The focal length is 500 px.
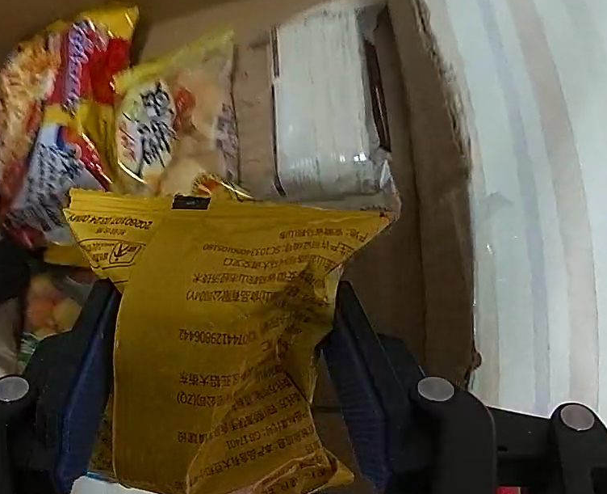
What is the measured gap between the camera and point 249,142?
0.245m

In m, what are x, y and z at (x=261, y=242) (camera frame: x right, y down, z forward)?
(-0.010, -0.001, 0.118)

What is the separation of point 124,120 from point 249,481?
205 millimetres

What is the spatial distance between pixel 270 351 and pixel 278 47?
7.20 inches

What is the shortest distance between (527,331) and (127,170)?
21.9 centimetres

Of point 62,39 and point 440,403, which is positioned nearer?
point 440,403

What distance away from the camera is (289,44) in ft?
0.789

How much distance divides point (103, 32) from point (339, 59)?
15.8 centimetres

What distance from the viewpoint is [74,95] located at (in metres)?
0.268

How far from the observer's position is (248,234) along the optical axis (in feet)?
0.392

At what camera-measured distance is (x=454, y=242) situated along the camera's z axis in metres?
0.154

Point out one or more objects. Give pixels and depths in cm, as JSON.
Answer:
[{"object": "yellow packet", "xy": [225, 335], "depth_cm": 10.4}]

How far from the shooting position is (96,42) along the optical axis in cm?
27.6

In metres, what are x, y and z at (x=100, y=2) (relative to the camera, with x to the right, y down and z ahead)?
(-0.129, -0.157, 0.274)

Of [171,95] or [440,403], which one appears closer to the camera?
[440,403]

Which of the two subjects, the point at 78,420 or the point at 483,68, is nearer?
the point at 78,420

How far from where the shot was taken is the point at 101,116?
0.279m

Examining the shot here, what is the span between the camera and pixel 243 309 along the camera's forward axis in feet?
0.345
